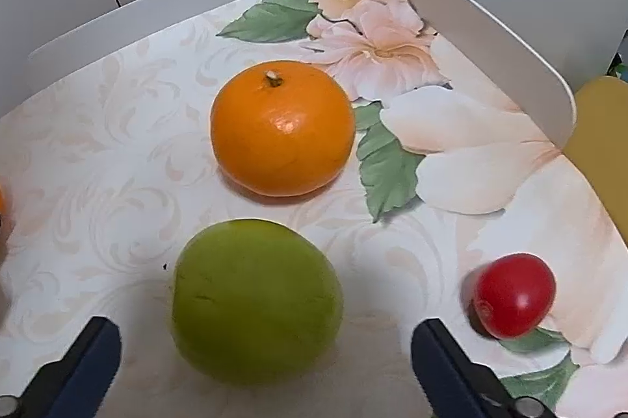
Side to side, the width of the small orange at (281, 117) is about 5.7 cm.
Of the cherry tomato at (513, 296) and the small orange at (281, 117), the one farther from the camera is the small orange.
The green fruit at (256, 307) is roughly 5.0 cm across.
The camera sees the green fruit at (256, 307) at a depth of 10.5 cm.
